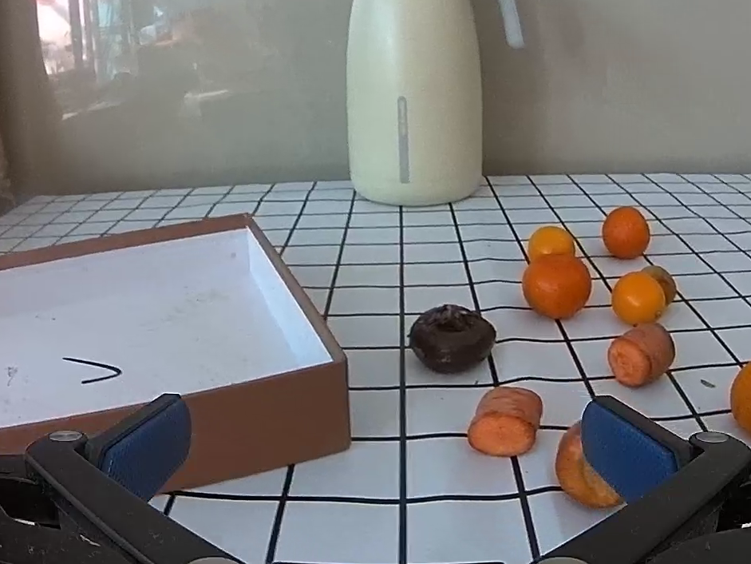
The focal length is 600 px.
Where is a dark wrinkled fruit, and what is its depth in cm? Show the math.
Pixel: (448, 337)
Edges: (424, 311), (477, 364)
Span in pixels = √((477 - 424)² + (364 - 311)²) = 75 px
True span ≈ 3.8 cm
Depth = focal length · true span / span in pixels = 600 · 3.8 / 75 = 30.4 cm
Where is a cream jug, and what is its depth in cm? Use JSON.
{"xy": [413, 34], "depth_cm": 50.0}
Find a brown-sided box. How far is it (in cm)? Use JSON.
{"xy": [13, 347], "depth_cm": 31.6}
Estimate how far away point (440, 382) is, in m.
0.291
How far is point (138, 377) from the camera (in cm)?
29.4
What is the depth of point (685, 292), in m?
0.366
